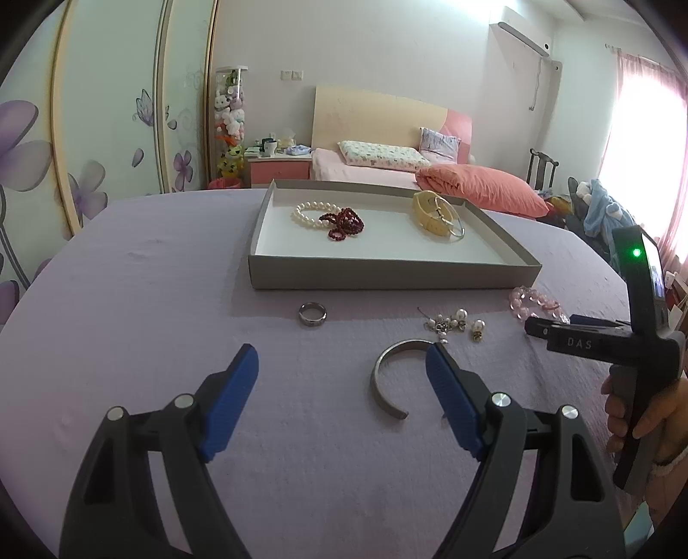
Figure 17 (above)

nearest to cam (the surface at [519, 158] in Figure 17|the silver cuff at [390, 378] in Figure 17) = The silver cuff at [390, 378] in Figure 17.
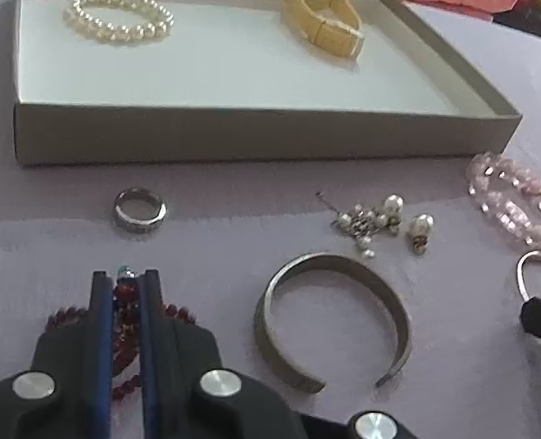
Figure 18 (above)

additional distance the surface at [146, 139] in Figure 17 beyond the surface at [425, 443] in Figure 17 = 0.760 m.
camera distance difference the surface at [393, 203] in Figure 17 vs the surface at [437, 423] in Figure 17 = 0.255 m.
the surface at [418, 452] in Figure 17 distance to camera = 0.127 m.
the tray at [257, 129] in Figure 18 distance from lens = 0.237 m.
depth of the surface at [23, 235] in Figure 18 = 0.182 m.
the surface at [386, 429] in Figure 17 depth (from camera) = 0.139 m.
